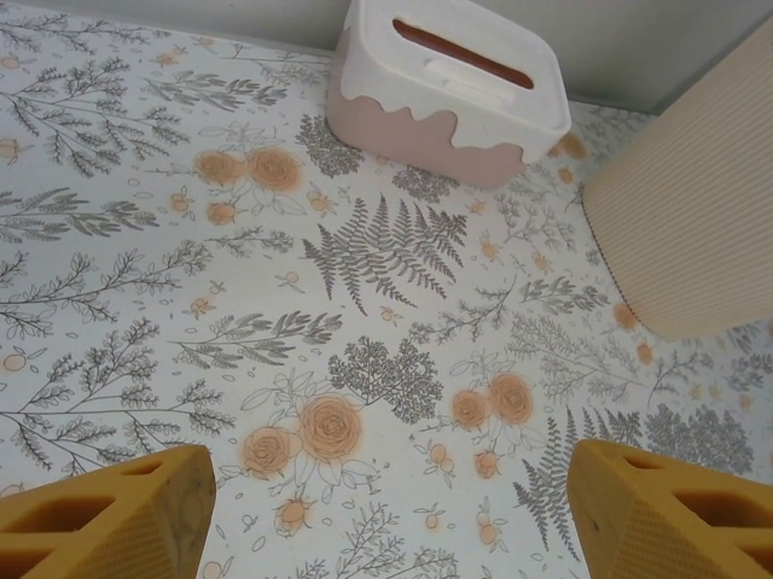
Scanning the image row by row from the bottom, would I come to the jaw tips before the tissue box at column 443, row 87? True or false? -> True.
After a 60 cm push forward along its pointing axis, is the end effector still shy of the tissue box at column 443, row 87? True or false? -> False.
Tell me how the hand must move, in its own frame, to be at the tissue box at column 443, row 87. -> Right 4.0 cm; up 5.7 cm; forward 30.2 cm.
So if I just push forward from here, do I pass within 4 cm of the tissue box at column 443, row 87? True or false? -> False.
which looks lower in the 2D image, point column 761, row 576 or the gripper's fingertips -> Point column 761, row 576.
